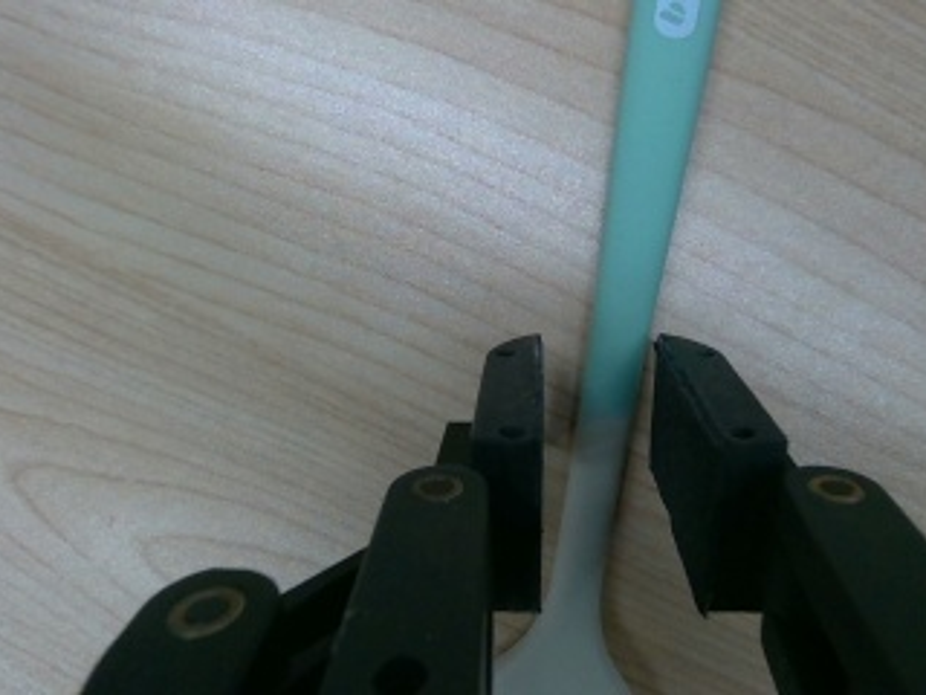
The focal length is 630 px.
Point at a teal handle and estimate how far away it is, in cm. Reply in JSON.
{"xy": [672, 33], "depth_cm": 10.6}
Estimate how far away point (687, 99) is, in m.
0.108
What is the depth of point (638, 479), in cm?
11.5
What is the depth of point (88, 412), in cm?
11.9
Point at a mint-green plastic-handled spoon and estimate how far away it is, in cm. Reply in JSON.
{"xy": [557, 661], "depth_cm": 10.4}
